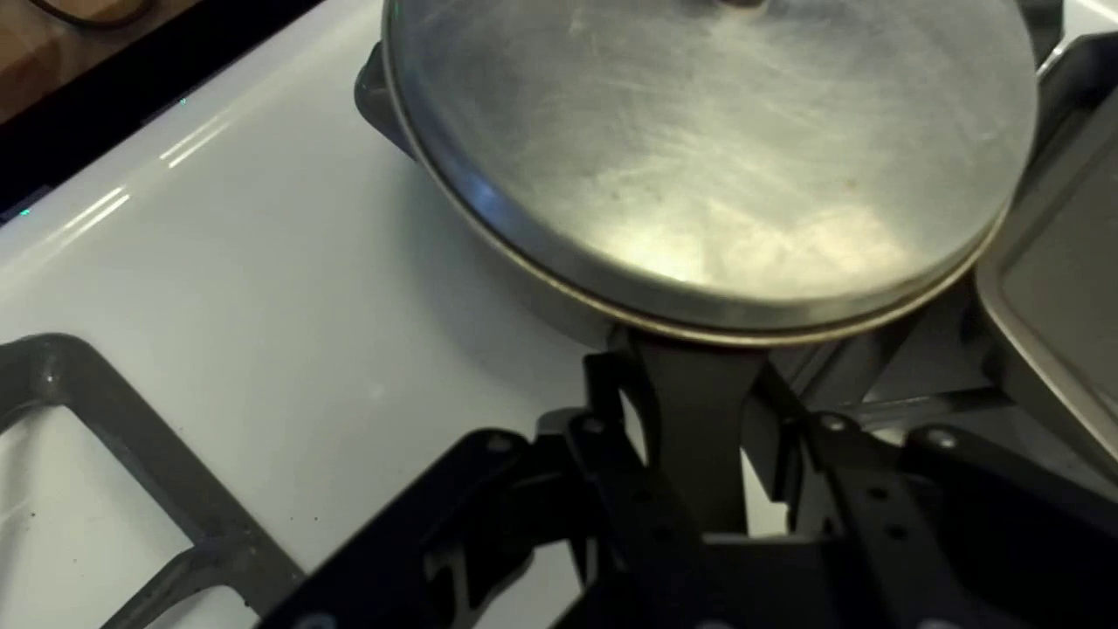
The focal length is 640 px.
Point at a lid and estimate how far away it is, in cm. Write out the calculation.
Pixel: (743, 164)
Edges: (431, 166), (1023, 166)
Apparent size = 1023 − 431 = 592 px
Actual size ≈ 13.4 cm
Depth = focal length × actual size ÷ apparent size = 640 × 13.4 ÷ 592 = 14.5 cm
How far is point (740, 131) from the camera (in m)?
0.14
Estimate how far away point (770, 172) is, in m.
0.14
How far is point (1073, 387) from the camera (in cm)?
16.6
